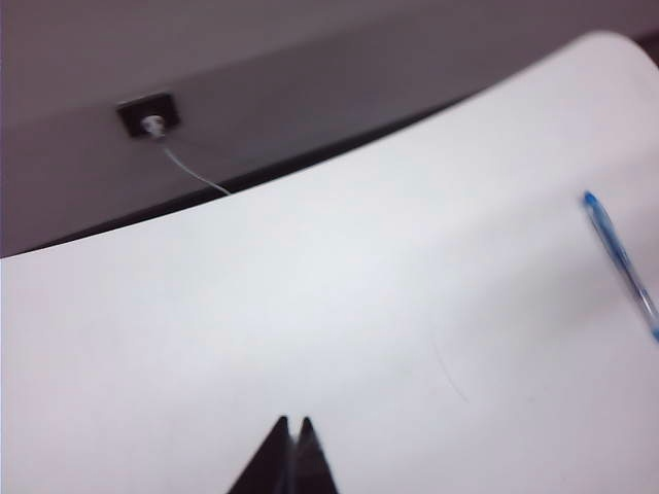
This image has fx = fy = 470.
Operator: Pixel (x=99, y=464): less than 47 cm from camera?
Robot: yes
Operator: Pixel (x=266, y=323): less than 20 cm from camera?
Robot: no
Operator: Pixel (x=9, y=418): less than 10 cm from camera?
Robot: no
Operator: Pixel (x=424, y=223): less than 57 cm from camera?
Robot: yes
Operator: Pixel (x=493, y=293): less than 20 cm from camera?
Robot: no
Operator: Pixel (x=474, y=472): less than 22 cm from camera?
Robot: no
